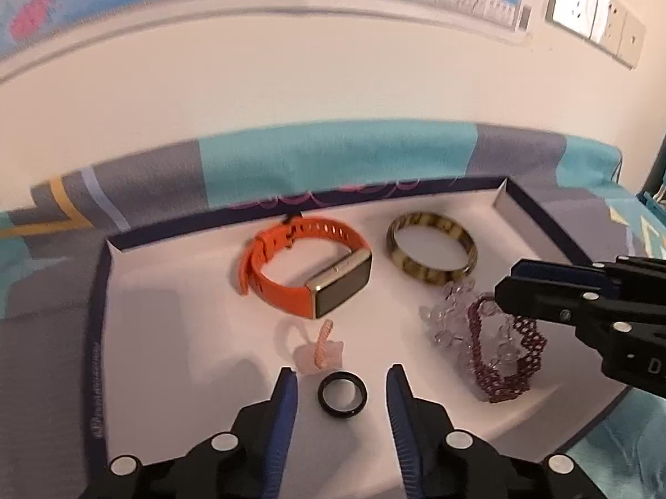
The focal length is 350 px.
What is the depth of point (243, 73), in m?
0.205
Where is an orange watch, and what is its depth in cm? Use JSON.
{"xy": [332, 286], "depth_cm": 16.7}
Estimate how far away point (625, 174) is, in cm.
49.2
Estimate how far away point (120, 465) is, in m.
0.062
